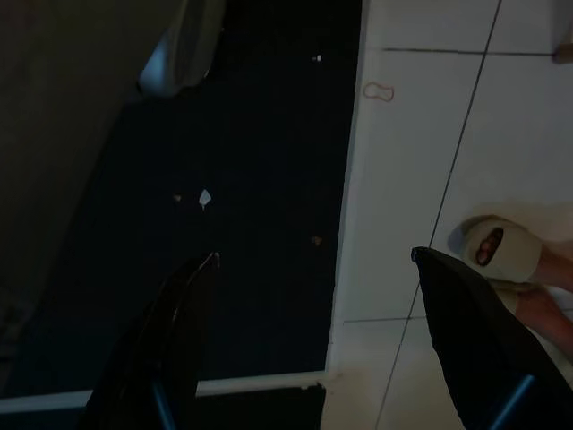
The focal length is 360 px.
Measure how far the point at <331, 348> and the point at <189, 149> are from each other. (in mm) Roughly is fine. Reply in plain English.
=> About 592mm.
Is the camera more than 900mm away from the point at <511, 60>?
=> No.
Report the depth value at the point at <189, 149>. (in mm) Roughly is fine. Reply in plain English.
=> 619mm.
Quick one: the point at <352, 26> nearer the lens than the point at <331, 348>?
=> Yes.
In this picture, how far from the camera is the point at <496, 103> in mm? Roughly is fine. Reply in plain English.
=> I'd estimate 638mm.
